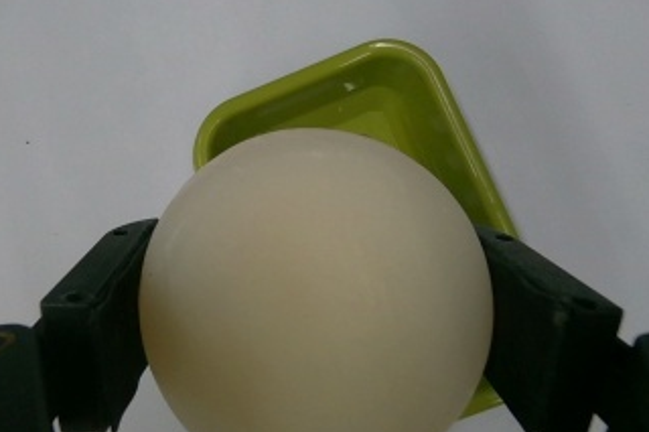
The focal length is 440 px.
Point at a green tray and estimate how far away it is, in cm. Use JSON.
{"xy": [374, 94], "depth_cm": 17.2}
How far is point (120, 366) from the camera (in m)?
0.074
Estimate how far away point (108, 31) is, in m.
0.205
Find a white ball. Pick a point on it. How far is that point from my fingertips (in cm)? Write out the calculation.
Where the fingertips would meet: at (295, 240), depth ≈ 11.2 cm
White ball: at (317, 291), depth ≈ 7.1 cm
Forward = object depth - fingertip depth = 7.1 - 11.2 = -4.1 cm
Right of the fingertips ≈ 0.0 cm
Down from the fingertips ≈ 0.6 cm
Straight-line distance = √(forward² + right² + down²) = √((-4.1)² + 0.0² + 0.6²) = 4.1 cm
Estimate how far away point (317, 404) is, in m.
0.071
